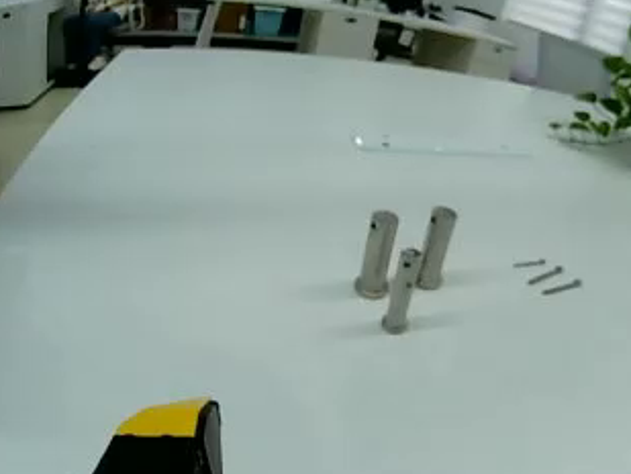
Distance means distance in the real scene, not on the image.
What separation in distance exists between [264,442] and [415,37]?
4156 millimetres

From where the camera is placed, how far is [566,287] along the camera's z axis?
346mm

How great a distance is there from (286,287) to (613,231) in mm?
412

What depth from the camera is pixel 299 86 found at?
2.548ft

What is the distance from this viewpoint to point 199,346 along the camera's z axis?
0.879ft

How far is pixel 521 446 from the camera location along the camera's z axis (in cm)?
21.2

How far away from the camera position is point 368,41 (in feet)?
8.927

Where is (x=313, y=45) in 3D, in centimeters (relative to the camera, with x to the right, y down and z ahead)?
(-8.1, -133.6, 289.3)

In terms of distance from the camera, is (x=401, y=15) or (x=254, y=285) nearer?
(x=254, y=285)

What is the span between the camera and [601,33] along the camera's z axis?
97.76 inches

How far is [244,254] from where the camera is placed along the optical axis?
13.80 inches

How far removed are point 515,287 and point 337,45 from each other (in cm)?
274.6

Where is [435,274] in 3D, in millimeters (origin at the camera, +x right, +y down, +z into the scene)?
(94, 30, 329)

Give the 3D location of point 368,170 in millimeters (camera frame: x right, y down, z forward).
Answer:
(62, -78, 508)

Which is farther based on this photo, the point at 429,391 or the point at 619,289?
the point at 619,289

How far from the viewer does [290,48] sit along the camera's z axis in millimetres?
4723

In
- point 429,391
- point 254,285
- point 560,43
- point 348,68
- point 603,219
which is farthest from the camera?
point 560,43

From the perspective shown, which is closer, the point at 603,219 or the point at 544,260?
the point at 544,260

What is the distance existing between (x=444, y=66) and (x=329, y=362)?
347.9cm

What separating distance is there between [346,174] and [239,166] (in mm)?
121

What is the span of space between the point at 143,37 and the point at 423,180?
456.5cm

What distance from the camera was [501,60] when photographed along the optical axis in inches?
115.01

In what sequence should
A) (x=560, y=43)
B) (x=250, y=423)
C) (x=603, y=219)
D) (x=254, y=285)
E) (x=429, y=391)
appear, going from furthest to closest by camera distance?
(x=560, y=43)
(x=603, y=219)
(x=254, y=285)
(x=429, y=391)
(x=250, y=423)
